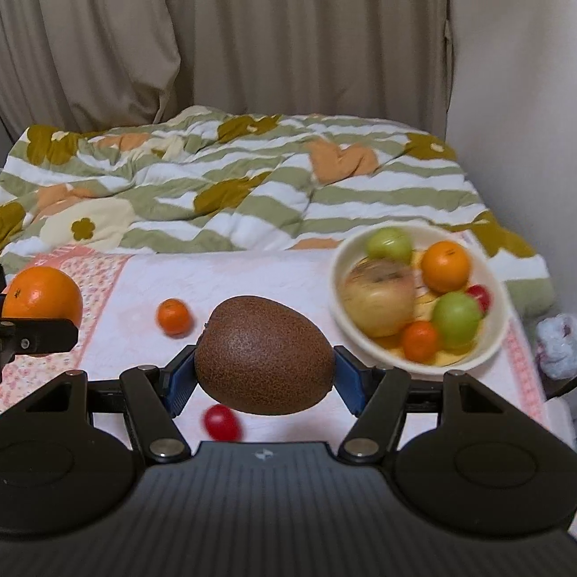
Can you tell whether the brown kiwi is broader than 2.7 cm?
yes
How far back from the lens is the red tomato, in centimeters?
23.8 cm
